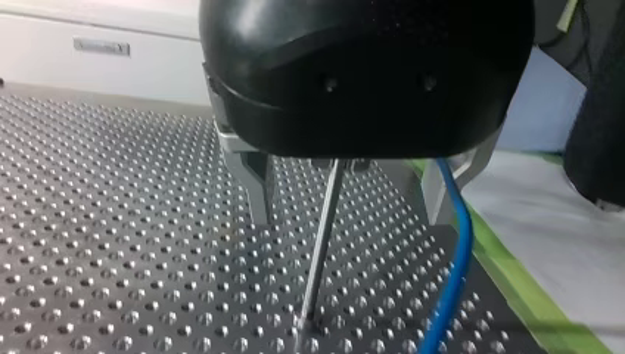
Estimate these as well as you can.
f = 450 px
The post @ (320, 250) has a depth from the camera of 10 inches.
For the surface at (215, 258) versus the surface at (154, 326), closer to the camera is the surface at (154, 326).
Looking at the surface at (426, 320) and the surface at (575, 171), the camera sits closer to the surface at (426, 320).
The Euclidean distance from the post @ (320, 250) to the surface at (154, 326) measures 4 inches.
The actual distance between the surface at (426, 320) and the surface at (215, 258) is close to 6 inches.
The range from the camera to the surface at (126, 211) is 14 inches.
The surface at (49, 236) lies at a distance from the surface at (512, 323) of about 13 inches.
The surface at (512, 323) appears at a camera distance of 12 inches.
